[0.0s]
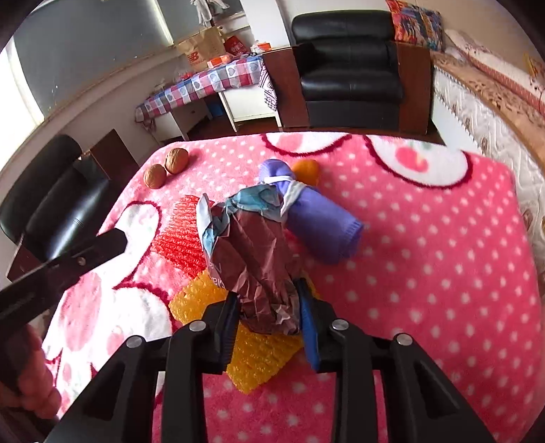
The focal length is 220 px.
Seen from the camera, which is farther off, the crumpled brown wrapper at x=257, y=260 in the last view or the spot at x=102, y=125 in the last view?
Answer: the spot at x=102, y=125 in the last view
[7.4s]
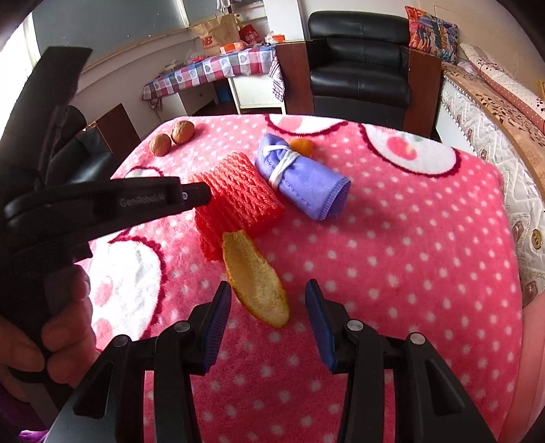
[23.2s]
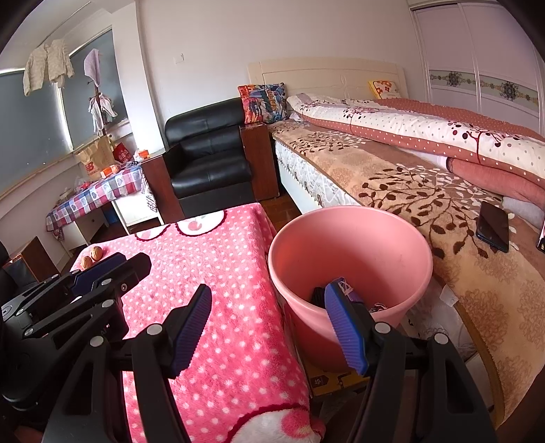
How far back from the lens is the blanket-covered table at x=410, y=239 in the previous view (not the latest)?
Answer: 5 inches
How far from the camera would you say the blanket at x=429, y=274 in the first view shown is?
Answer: 4 inches
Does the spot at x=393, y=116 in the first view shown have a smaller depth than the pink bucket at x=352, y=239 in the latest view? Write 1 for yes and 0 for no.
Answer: 0
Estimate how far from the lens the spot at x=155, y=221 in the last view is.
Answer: 64 inches
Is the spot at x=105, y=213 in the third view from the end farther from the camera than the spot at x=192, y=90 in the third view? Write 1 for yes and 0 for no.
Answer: 0
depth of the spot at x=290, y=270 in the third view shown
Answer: 13 inches
